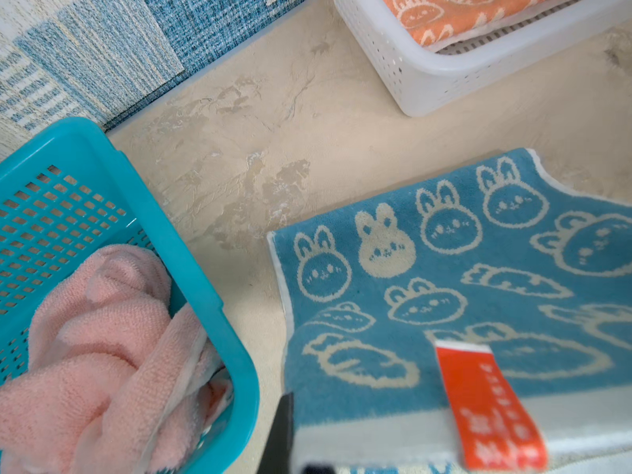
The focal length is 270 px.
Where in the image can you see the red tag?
(486, 406)

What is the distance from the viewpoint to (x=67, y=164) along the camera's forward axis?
0.685 feet

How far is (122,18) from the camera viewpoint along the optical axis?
0.270 m

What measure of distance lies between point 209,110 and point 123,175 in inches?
6.84

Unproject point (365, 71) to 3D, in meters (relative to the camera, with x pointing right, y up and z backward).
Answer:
(0.057, 0.185, -0.317)

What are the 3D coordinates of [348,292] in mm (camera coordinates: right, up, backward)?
(27, -45, -239)

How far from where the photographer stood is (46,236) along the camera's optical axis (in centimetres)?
23.2

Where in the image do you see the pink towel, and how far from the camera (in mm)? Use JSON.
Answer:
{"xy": [96, 348], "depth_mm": 180}

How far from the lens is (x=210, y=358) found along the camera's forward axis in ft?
0.529

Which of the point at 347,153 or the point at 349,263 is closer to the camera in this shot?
the point at 349,263

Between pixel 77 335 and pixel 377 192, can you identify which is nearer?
pixel 77 335

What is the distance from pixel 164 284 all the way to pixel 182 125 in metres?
0.187

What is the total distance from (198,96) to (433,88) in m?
0.270

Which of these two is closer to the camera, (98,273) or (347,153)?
(98,273)

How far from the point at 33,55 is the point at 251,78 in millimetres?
223

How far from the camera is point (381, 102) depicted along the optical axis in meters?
0.305

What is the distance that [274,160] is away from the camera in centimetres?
29.5

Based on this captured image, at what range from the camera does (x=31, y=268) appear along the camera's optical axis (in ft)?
0.797

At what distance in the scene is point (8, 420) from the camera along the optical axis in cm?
16.2
